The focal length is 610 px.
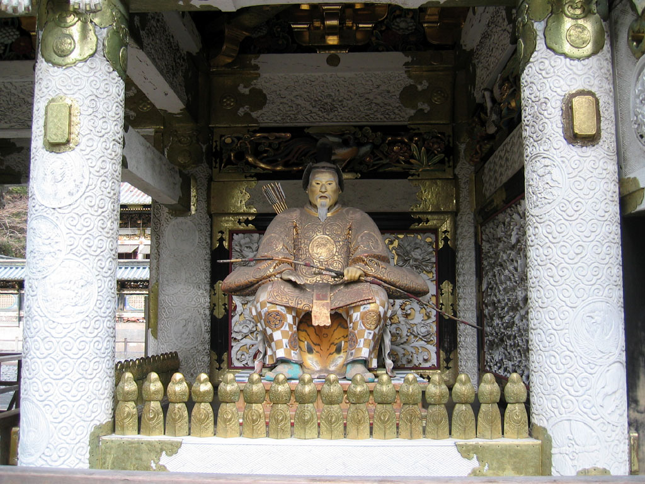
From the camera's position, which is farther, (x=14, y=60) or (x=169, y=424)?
(x=14, y=60)

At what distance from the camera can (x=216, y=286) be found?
670cm

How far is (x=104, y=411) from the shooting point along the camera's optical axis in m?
3.71

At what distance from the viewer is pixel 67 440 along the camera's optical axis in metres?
3.54

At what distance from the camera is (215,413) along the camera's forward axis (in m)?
5.11

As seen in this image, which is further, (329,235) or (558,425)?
(329,235)

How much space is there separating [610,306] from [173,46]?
4.57 m

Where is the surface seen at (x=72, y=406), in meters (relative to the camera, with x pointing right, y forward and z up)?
(-1.46, 3.58, -0.96)

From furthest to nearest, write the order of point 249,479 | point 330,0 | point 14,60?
point 14,60, point 330,0, point 249,479

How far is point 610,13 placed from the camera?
3.77 meters

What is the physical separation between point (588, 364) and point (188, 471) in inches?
93.8

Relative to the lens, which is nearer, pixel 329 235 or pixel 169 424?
pixel 169 424

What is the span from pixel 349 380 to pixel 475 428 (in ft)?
3.64

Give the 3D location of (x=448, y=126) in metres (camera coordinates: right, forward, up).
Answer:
(1.38, 6.71, 1.26)

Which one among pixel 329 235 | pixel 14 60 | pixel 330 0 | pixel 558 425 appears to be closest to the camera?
pixel 558 425

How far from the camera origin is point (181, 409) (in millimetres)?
3711

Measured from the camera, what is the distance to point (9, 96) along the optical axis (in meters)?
6.59

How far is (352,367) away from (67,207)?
226 centimetres

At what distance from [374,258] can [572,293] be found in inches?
71.5

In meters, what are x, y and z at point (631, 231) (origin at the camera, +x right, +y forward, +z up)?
(1.89, 3.75, 0.06)

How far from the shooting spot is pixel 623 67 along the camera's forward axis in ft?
12.0

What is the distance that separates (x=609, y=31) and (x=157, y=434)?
3689 millimetres

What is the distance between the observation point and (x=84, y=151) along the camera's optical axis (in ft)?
12.4
